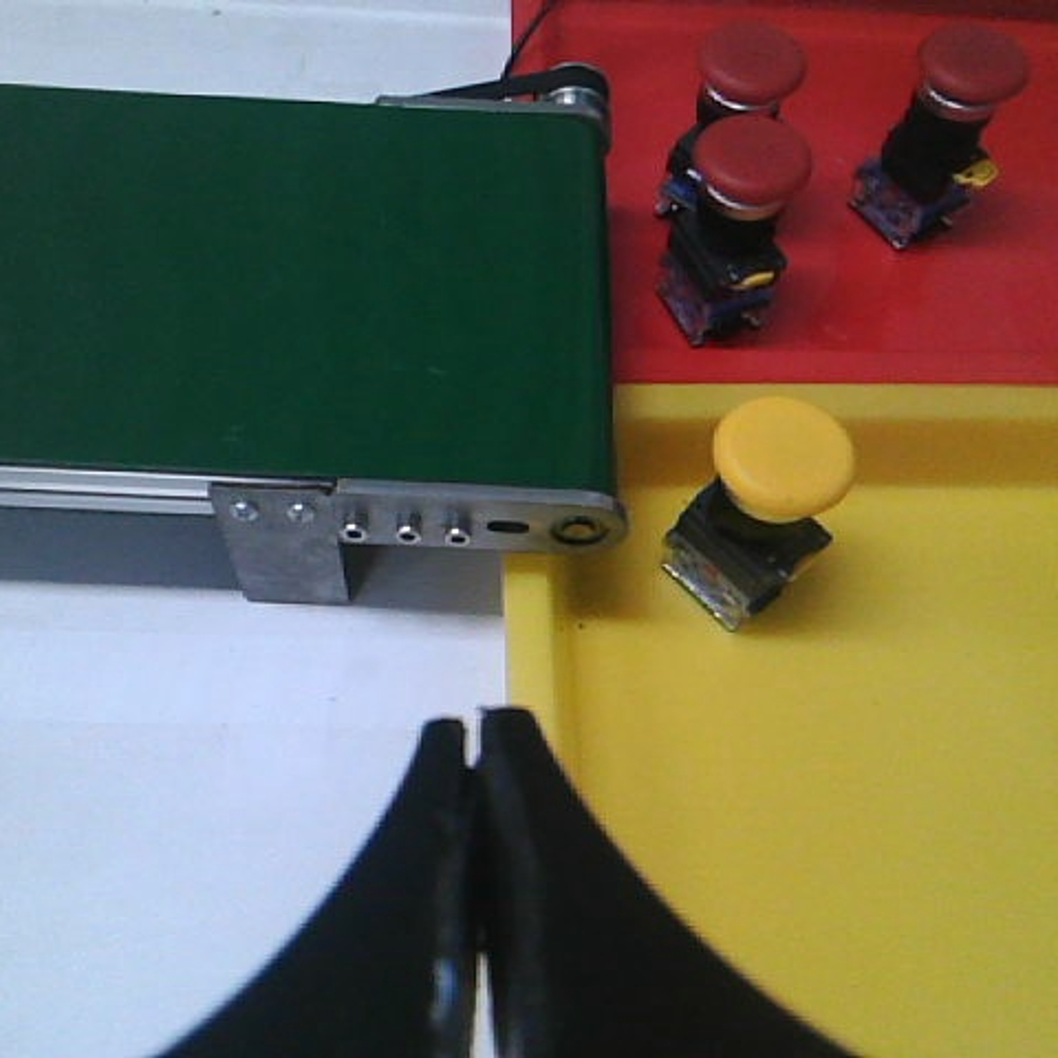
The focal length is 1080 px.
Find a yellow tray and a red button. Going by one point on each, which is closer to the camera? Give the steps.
Yellow tray: at (900, 792), depth ≈ 31.9 cm
Red button: at (752, 60), depth ≈ 37.2 cm
Comparison: 31.9 < 37.2
Closer to the camera: yellow tray
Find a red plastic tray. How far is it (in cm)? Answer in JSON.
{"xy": [1052, 285], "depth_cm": 42.4}
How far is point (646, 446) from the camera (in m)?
0.36
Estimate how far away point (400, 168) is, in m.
0.35
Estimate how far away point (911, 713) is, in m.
0.33
